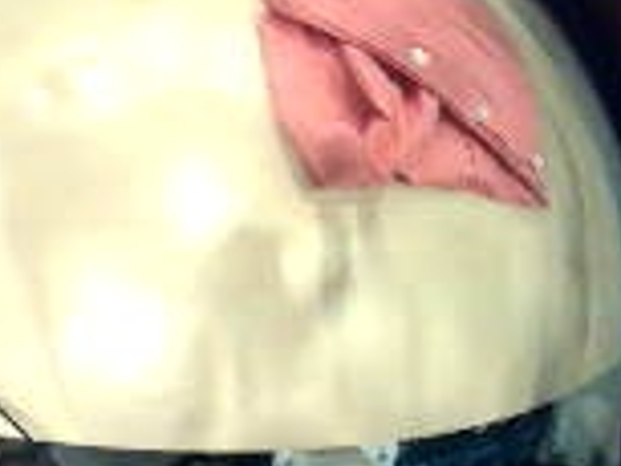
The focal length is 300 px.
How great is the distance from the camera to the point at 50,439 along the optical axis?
0.166 meters

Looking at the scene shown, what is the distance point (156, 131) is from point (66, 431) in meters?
0.290

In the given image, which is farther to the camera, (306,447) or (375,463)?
(375,463)

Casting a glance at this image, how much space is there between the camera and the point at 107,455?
12.27 inches

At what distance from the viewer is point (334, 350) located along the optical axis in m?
0.251

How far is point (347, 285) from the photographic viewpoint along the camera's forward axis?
0.848ft

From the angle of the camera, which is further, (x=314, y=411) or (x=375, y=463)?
(x=375, y=463)

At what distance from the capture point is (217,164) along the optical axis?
9.51 inches

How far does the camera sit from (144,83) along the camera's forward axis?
236mm

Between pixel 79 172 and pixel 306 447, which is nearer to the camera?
pixel 79 172

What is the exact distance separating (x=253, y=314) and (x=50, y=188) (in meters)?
0.203

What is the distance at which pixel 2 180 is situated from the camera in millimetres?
187

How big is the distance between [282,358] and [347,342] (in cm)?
5.4

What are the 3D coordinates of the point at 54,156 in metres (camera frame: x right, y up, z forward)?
(-0.199, 0.085, 0.206)

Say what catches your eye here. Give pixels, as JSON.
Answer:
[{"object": "shirt", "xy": [403, 74]}]

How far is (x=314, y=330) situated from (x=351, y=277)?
0.162 ft

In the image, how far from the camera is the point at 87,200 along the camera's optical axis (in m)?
0.209

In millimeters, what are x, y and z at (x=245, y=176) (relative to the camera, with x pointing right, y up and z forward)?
(-46, 44, 246)
